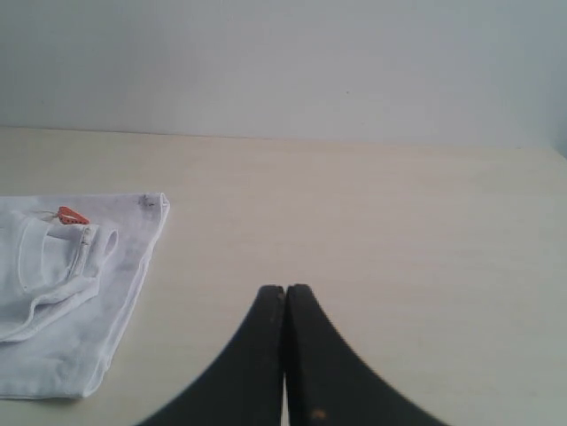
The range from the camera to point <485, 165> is 61 cm.
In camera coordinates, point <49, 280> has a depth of 39 cm.
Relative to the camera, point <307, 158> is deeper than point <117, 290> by 23 cm.
